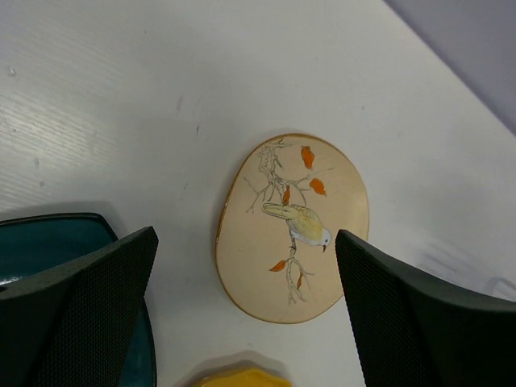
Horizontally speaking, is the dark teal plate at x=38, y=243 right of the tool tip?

No.

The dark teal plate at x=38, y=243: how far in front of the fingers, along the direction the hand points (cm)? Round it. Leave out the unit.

3

